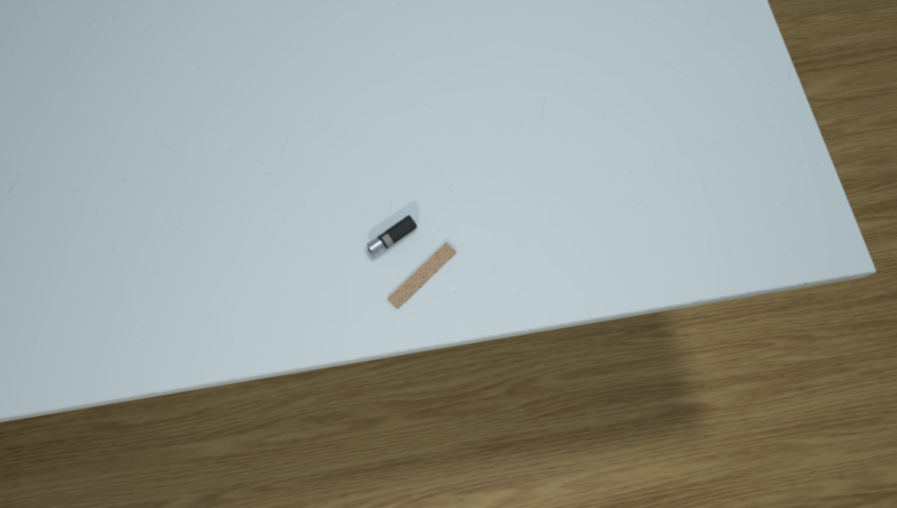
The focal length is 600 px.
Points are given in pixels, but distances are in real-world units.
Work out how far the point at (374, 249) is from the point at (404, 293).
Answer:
7.0 cm
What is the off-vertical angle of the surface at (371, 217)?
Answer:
90°
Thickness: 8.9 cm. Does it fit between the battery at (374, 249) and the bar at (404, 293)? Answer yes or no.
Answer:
No
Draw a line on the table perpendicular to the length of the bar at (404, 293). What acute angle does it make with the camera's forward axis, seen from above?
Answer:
45°
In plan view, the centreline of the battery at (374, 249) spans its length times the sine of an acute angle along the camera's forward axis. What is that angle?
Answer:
37°
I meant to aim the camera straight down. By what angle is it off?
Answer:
18°
